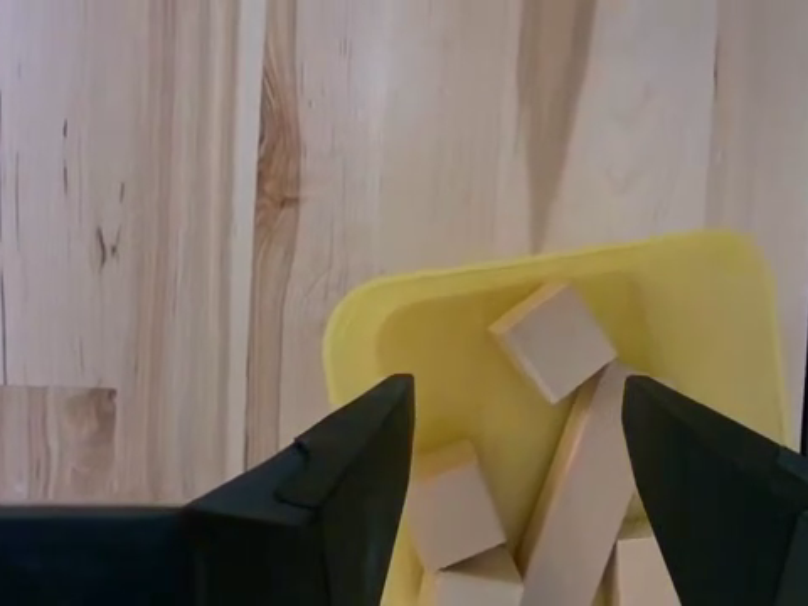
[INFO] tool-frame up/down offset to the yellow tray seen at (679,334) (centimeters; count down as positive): 2.2
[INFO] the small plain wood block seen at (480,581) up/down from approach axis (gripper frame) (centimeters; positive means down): 8.9
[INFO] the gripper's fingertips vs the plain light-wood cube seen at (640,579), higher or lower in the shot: higher
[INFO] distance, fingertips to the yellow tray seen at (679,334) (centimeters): 11.1
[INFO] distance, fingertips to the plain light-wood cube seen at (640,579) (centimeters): 13.3
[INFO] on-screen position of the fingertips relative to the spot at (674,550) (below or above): above
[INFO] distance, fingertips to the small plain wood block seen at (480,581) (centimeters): 9.8
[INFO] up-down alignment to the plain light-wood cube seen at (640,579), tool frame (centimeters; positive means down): 10.9
